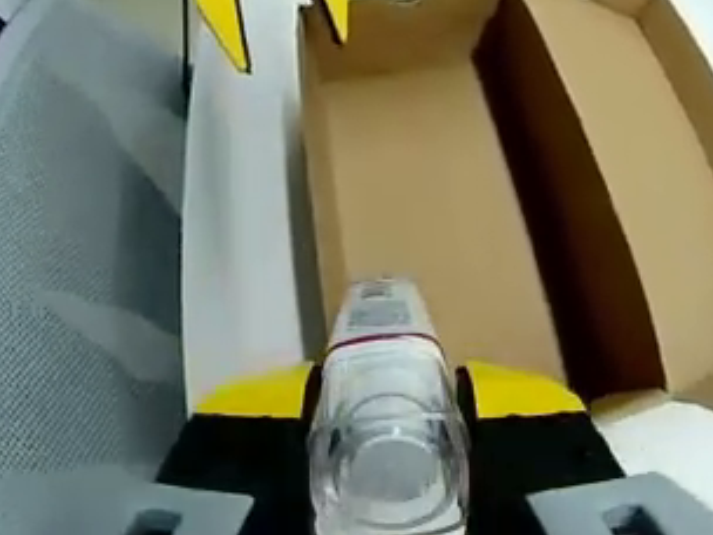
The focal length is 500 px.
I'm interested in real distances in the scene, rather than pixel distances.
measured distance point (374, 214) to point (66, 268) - 222 millimeters.
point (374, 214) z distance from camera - 344 millimeters.
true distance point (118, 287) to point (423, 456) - 323 millimeters.
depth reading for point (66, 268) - 304 millimeters.
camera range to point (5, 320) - 254 millimeters.
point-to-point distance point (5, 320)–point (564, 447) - 309 millimeters.
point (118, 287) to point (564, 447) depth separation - 265 millimeters.
